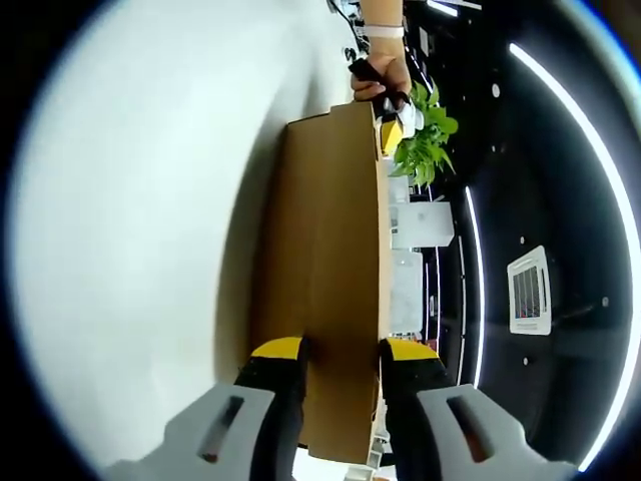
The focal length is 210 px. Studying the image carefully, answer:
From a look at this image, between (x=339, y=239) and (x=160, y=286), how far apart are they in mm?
107

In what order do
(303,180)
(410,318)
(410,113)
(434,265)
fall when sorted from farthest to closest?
1. (434,265)
2. (410,318)
3. (410,113)
4. (303,180)

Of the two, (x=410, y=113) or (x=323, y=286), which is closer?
(x=323, y=286)

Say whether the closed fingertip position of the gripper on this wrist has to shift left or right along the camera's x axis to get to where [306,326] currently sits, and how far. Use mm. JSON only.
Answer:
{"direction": "left", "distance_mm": 28}

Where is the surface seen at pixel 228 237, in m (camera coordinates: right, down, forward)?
(-0.074, -0.005, 0.132)

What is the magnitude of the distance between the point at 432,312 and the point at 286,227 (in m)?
6.325

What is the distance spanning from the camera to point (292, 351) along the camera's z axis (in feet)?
0.302

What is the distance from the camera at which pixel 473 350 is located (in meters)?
3.581

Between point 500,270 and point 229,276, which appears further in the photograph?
point 500,270

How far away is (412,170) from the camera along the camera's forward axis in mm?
667

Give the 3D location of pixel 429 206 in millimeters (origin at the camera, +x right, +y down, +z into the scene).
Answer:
(2467, -993, 5119)

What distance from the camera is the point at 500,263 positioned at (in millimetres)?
2762

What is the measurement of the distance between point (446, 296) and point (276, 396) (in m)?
6.121

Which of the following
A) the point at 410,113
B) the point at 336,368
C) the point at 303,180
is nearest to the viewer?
the point at 336,368

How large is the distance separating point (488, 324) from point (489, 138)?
3328 millimetres

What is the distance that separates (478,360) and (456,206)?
3.771m

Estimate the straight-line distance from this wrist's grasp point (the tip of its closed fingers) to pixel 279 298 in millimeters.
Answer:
56

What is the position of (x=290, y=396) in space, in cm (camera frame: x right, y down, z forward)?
(-1.6, 5.5, 6.1)

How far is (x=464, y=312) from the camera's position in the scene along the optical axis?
14.407ft

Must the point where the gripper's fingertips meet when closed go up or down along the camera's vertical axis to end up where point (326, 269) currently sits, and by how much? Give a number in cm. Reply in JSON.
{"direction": "up", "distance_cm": 4.1}

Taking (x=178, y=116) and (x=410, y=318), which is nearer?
(x=178, y=116)

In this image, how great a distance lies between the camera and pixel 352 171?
0.465 feet

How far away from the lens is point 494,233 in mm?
2942

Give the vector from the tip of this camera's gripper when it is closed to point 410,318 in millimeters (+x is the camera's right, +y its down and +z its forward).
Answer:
(400, 351, 935)

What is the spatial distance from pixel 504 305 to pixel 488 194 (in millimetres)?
1970

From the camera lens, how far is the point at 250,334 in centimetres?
14.5

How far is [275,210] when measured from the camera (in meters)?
0.171
